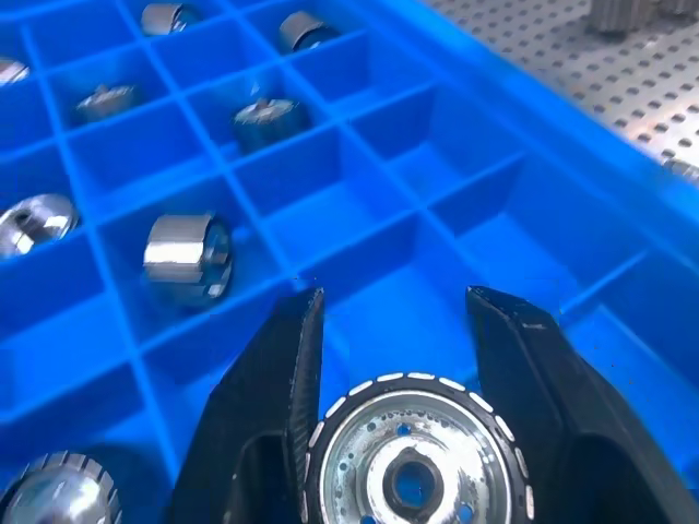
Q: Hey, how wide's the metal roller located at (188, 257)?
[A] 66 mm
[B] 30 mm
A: B
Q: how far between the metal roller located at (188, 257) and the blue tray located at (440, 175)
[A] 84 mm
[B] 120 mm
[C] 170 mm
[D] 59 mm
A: B
